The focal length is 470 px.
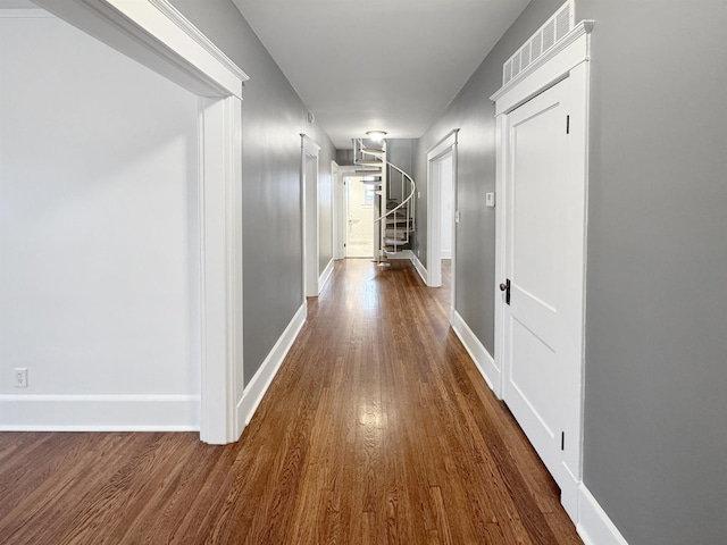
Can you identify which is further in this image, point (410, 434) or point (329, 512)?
point (410, 434)

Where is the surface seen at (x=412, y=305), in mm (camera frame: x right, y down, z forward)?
(645, 438, 6105)

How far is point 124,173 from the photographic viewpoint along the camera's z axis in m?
2.62

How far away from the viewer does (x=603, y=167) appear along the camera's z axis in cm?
170

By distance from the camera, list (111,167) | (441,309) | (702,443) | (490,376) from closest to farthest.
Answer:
(702,443) → (111,167) → (490,376) → (441,309)

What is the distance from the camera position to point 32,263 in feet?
8.70

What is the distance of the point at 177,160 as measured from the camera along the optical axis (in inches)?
102

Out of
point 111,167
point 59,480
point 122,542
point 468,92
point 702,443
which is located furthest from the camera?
point 468,92

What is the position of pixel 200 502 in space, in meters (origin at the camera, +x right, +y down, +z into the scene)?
(-0.72, 1.02, 2.06)

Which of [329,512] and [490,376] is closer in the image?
[329,512]

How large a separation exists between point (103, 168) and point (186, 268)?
721 millimetres

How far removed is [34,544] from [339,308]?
4.37 metres

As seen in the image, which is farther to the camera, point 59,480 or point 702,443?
point 59,480

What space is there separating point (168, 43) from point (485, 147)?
2.46 m

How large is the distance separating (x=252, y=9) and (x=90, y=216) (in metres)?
1.50

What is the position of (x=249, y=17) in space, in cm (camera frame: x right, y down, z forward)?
(-68, -153, 280)

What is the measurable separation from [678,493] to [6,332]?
3247 mm

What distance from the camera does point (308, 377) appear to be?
362 cm

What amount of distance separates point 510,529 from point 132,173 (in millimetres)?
2580

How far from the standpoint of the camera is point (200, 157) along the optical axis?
7.99 ft

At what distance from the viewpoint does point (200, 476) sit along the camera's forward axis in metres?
2.26

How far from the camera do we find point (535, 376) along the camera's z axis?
2.53 meters

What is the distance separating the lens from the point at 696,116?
1.19 meters
